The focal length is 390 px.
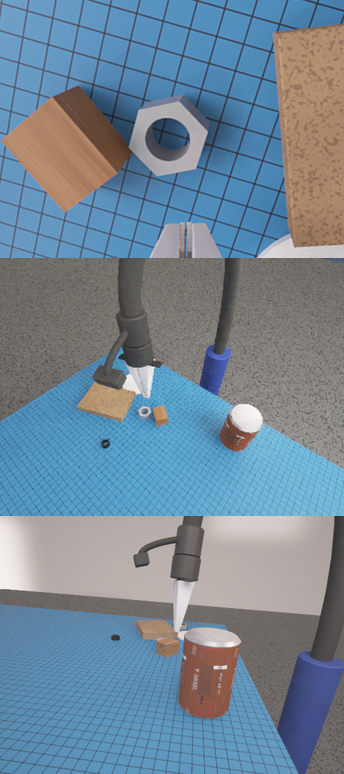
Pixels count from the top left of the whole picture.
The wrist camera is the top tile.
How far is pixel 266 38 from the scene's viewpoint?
0.574 feet

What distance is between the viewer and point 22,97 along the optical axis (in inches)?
7.87

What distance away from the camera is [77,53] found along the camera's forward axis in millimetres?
190

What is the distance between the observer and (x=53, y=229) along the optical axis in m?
0.218

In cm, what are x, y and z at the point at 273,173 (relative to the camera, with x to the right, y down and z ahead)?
(5.0, 2.2, 19.2)

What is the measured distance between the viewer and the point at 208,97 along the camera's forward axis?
186 millimetres

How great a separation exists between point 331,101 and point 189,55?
0.217 feet

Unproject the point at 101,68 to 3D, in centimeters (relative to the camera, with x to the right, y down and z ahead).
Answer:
(-3.4, -2.9, 19.0)

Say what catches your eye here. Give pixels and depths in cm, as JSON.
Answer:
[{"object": "nut", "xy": [160, 153], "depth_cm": 18.6}, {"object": "block", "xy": [68, 147], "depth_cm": 17.1}]

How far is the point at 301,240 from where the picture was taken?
0.177 meters

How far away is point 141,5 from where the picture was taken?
179mm

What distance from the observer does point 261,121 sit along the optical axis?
186mm
